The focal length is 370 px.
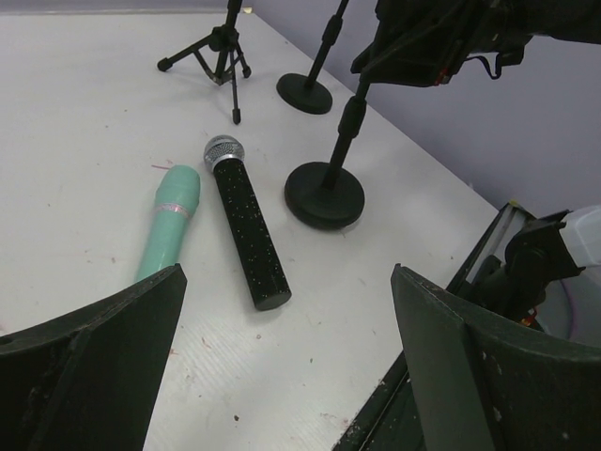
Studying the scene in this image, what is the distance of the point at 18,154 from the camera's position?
38.8 cm

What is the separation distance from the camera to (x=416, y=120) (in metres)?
0.771

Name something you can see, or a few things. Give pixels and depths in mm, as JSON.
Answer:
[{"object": "mint microphone", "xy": [170, 226], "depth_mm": 359}]

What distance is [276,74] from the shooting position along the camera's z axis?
2.330 feet

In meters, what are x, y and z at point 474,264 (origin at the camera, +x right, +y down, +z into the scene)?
(0.265, 0.053, 0.564)

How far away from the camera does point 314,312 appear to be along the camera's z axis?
40.2 cm

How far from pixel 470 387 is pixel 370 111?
744mm

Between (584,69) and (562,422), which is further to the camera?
(584,69)

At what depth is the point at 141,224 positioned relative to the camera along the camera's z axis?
15.40 inches

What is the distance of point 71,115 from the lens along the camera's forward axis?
452 millimetres

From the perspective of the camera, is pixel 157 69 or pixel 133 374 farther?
pixel 157 69

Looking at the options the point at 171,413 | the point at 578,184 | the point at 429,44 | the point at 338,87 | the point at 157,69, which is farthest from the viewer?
the point at 338,87

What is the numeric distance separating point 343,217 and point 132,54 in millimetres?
426

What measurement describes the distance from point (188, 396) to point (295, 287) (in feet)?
0.518

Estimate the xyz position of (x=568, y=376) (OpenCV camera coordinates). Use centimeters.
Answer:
(3.7, 2.0, 5.1)

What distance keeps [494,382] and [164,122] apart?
52.2cm

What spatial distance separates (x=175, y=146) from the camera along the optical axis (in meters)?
0.484

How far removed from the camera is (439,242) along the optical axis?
22.31 inches
